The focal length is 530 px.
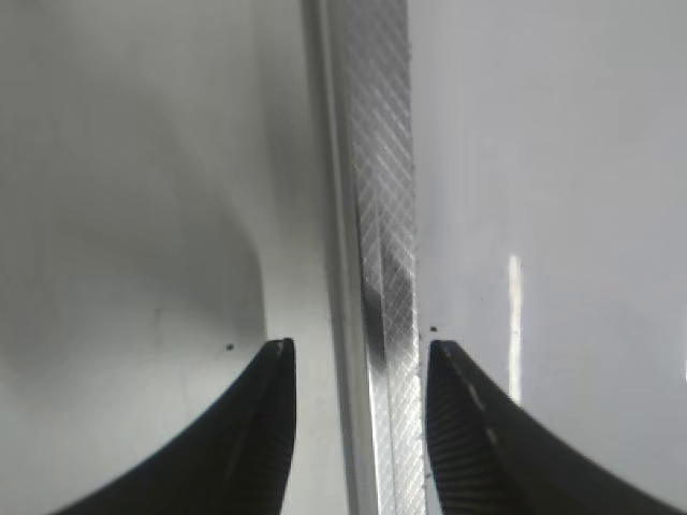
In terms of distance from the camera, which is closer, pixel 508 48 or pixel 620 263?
pixel 508 48

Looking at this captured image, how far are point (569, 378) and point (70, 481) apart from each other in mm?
153

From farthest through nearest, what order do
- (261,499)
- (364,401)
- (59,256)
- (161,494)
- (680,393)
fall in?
(680,393), (364,401), (59,256), (261,499), (161,494)

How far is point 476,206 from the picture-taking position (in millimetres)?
149

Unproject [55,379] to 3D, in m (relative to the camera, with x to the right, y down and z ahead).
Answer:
(-0.067, 0.032, 0.123)

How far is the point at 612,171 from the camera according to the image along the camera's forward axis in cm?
16.4

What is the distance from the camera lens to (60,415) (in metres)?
0.126

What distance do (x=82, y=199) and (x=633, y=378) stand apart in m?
0.190

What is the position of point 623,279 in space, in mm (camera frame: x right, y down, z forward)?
(94, 13, 179)

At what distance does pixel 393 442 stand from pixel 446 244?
62mm

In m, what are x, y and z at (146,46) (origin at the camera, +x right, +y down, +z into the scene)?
(-0.042, -0.041, 0.112)

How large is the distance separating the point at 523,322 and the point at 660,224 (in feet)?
0.196

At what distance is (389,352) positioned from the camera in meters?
0.151

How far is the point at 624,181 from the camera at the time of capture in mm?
167

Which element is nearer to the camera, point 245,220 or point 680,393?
point 245,220

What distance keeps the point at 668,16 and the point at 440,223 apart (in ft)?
0.304

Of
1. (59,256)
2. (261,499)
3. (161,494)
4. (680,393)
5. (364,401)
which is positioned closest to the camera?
(161,494)

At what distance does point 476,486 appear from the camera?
0.278 ft

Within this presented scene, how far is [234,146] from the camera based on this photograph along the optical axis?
0.124 meters

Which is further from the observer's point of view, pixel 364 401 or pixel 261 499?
pixel 364 401

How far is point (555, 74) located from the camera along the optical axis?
14.7 cm

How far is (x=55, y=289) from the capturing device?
118 millimetres

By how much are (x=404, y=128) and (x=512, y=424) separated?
0.071 meters
